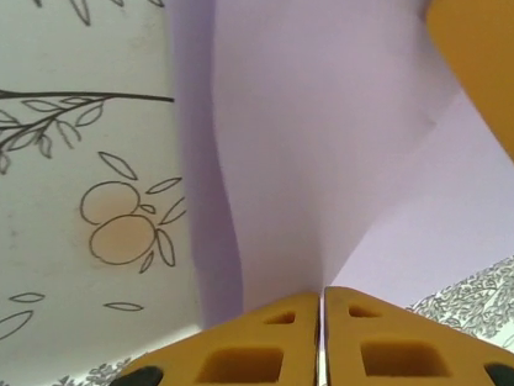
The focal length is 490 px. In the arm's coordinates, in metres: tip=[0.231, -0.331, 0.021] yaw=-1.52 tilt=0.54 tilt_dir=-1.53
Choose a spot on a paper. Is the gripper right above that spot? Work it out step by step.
Paper: pixel (330, 83)
Going straight down, the gripper lands at: (295, 279)
Offset right in the image ≈ 0.009 m
Offset up in the image ≈ 0.043 m
Image right, in the arm's axes = (cos(yaw), sin(yaw)) = (cos(-1.52), sin(-1.52)) = (0.051, -0.999)
Image up, in the arm's axes = (-sin(yaw), cos(yaw)) = (0.999, 0.051)
Move = offset right × image right + offset up × image up = 0.009 × (0.051, -0.999) + 0.043 × (0.999, 0.051) = (0.043, -0.007) m
Goal = tip + move = (0.231, -0.331) + (0.043, -0.007) = (0.274, -0.338) m
Distance to move = √(0.043² + (-0.007)²) = 0.044 m
Lined up (within 0.02 m)? 0.044 ≥ 0.02, so no
